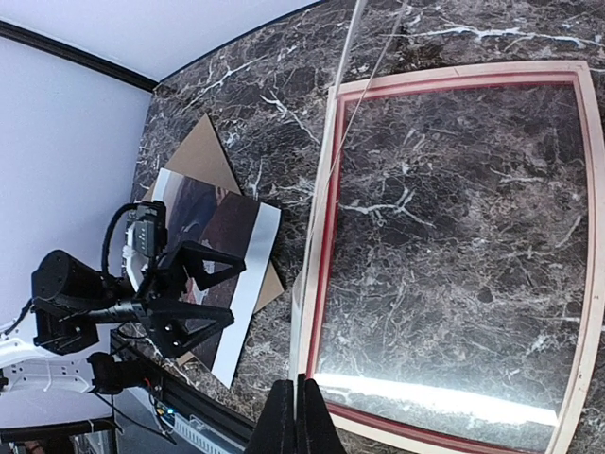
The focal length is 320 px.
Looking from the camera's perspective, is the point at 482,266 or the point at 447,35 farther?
the point at 447,35

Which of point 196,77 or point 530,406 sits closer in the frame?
point 530,406

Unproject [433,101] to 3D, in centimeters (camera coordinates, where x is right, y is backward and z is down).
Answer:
(16.8, -34.4, -15.1)

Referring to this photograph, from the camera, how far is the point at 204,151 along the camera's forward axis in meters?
0.59

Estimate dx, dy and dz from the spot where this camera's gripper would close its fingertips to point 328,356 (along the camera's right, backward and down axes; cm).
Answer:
(4.3, -29.0, 10.9)

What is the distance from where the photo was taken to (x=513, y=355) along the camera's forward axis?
256 mm

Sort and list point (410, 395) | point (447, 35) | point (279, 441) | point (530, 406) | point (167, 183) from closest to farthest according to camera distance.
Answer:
point (279, 441) < point (530, 406) < point (410, 395) < point (447, 35) < point (167, 183)

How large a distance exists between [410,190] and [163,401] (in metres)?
0.63

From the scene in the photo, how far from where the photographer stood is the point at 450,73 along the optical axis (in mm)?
315

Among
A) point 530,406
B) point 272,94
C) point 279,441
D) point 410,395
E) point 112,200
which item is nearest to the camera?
point 279,441

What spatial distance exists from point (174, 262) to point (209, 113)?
1.239 ft

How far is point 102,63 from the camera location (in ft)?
2.34

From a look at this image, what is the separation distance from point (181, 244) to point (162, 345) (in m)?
0.13

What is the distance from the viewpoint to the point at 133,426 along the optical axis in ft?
2.18

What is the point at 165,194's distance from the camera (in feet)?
2.17

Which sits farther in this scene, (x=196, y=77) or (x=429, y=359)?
(x=196, y=77)

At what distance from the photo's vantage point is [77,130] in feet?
2.29

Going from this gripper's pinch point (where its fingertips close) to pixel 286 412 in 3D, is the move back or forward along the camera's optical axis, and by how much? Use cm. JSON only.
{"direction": "back", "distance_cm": 1.9}

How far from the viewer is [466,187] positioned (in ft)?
1.02

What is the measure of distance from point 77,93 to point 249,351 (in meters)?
0.78

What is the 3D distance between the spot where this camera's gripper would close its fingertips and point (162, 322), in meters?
0.23

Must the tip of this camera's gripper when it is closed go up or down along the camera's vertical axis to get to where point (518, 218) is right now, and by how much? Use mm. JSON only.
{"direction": "up", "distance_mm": 62}

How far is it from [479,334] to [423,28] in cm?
38.6

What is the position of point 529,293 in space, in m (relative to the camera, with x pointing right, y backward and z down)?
(0.233, -0.257, 0.065)

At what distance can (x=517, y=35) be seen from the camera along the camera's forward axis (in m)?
0.28

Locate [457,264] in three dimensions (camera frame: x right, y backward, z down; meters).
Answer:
(0.171, -0.309, 0.038)

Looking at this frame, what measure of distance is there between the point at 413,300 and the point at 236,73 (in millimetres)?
518
